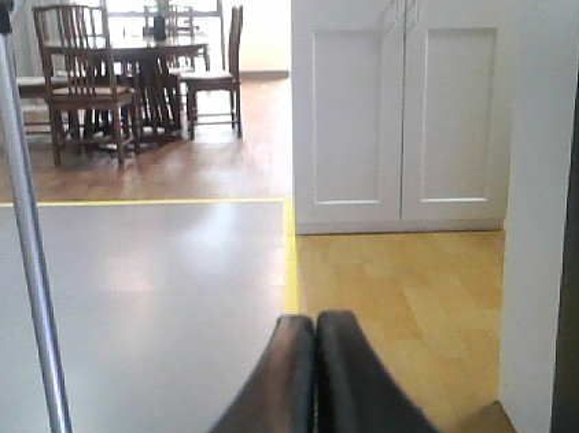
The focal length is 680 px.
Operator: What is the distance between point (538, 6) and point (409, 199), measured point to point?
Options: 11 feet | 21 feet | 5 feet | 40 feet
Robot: 5 feet
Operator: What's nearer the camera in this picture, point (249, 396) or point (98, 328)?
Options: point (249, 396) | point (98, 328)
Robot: point (249, 396)
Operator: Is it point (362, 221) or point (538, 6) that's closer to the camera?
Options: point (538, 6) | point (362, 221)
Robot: point (538, 6)
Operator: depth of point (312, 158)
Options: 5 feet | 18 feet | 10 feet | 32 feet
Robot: 10 feet
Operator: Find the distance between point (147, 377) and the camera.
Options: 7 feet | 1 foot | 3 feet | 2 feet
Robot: 7 feet
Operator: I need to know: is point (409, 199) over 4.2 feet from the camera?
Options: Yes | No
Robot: Yes
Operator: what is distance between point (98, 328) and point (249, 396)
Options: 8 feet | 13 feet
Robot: 8 feet
